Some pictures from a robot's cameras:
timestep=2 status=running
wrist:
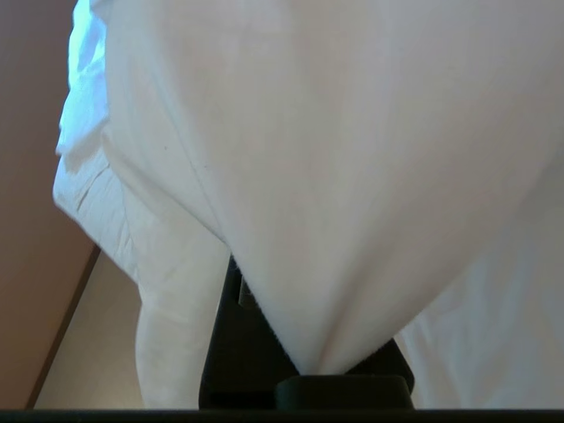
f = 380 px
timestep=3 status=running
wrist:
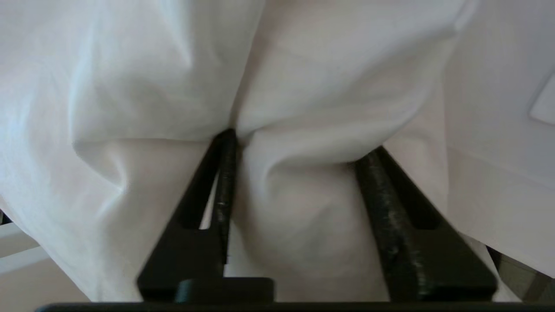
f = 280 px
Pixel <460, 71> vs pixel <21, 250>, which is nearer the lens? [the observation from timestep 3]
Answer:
Pixel <460, 71>
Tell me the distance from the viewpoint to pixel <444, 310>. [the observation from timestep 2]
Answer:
About 12.6 inches
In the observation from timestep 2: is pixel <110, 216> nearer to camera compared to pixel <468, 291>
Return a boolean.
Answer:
False
